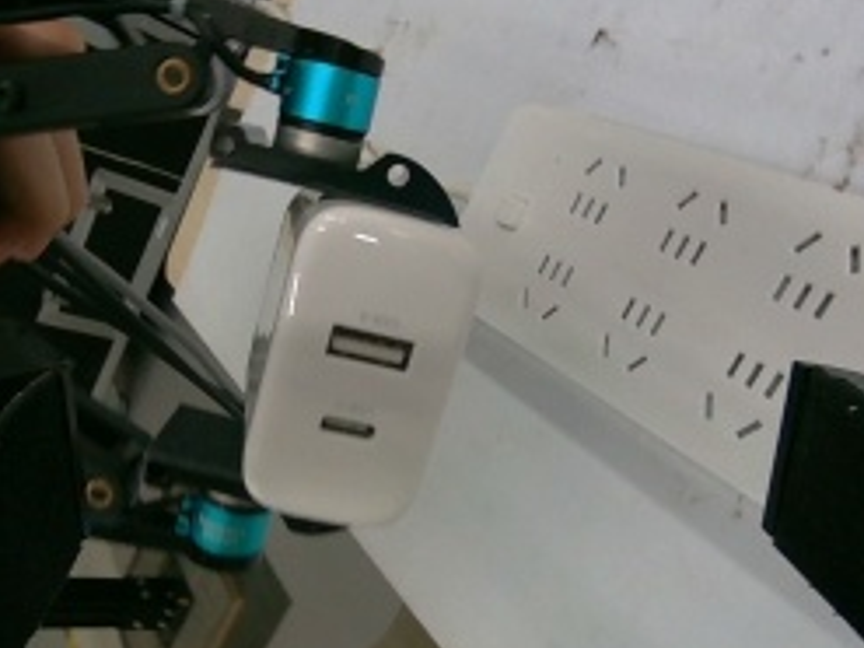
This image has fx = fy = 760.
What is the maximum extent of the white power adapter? around 4.1 centimetres
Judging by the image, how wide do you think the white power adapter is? around 2.3 centimetres
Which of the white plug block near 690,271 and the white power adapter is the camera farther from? the white plug block
